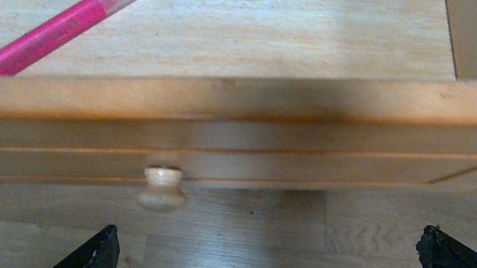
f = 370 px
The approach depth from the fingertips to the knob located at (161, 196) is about 0.060 metres.
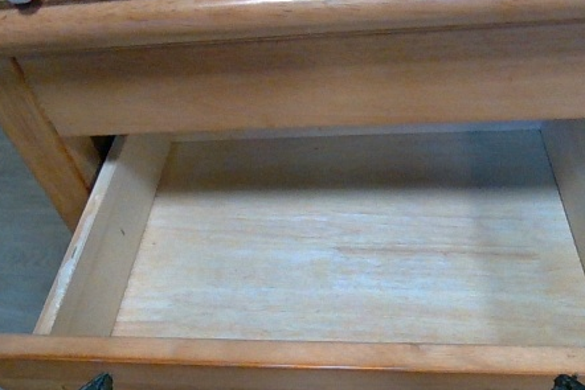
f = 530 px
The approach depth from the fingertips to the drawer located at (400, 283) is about 0.248 metres.
